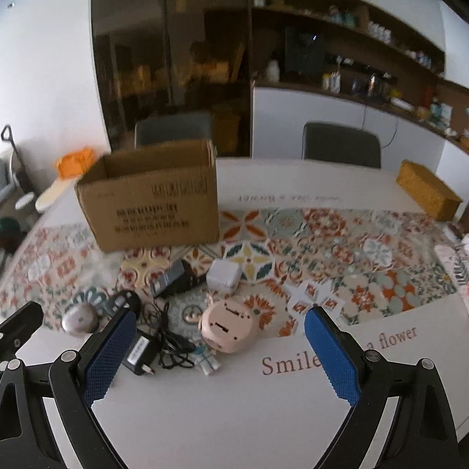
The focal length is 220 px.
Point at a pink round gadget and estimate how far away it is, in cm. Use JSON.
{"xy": [227, 327], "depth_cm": 25.3}
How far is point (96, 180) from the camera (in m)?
0.37
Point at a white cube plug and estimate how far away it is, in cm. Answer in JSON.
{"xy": [223, 276], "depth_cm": 31.6}
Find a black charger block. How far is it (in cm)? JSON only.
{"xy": [176, 280], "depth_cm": 29.6}
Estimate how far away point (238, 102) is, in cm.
106.6
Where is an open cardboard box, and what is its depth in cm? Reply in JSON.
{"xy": [152, 202], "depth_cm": 32.6}
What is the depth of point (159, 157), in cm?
41.2
